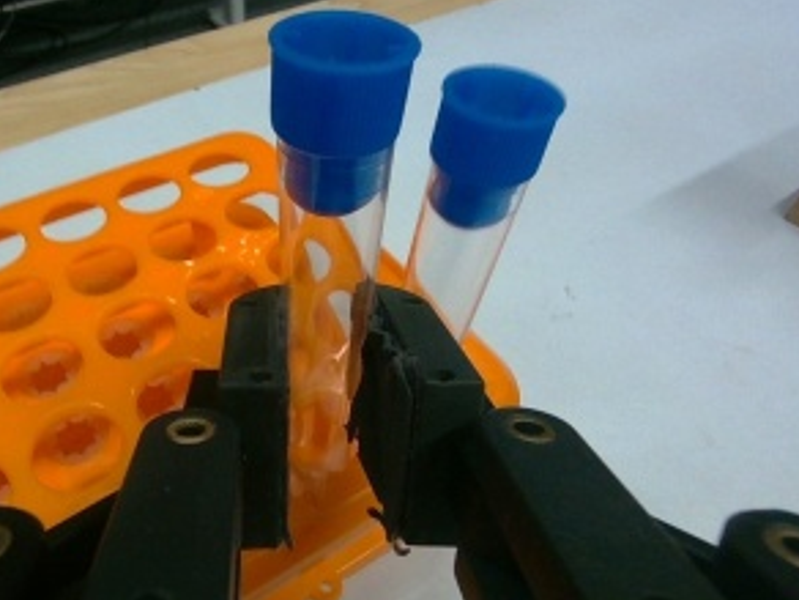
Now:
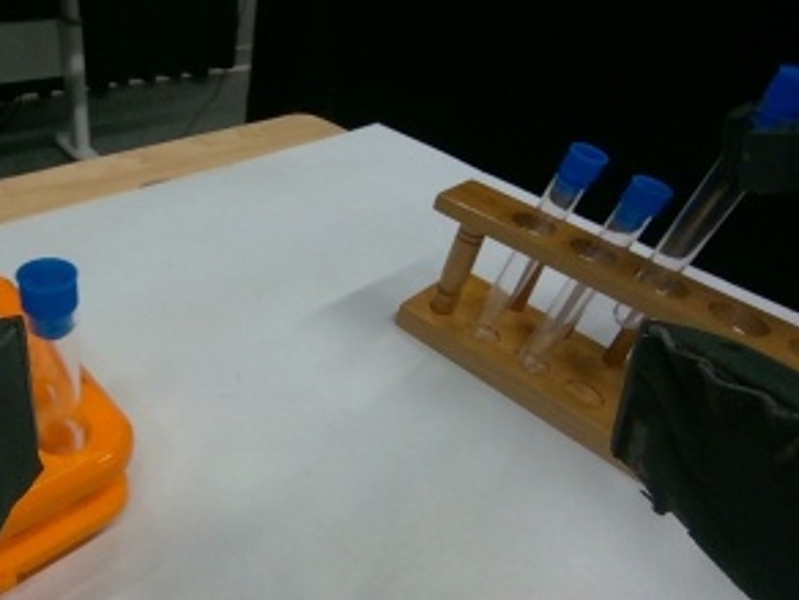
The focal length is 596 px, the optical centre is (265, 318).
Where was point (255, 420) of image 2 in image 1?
[609, 354]
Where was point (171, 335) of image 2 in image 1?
hidden
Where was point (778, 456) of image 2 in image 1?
on the gripper
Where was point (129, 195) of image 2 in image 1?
hidden
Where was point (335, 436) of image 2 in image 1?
[738, 386]
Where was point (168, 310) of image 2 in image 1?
hidden
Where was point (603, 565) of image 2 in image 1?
out of view
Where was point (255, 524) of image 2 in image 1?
hidden
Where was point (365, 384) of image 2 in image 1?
[763, 308]
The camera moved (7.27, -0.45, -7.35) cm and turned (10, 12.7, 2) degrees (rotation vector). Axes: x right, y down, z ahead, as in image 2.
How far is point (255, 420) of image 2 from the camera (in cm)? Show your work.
In image 1: (609, 354)
Lens distortion: small
With the camera's turn undone = (609, 354) rotated by (-10, -12.7, -2) degrees = (459, 443)
Parallax in x = 459 − 255 = 204 px
Pixels from centre = 459 − 265 = 194 px
Depth = (focal length × move right − pixels from centre × move ahead) ÷ parallax = (596 × 7.27 − 194 × (-7.35)) ÷ 204 = (4332.92 − (-1425.9)) ÷ 204 = 5758.82 ÷ 204 = 28.2 cm
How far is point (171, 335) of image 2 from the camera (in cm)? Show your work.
In image 1: hidden, so can't triangulate
Depth ≈ 31.9 cm
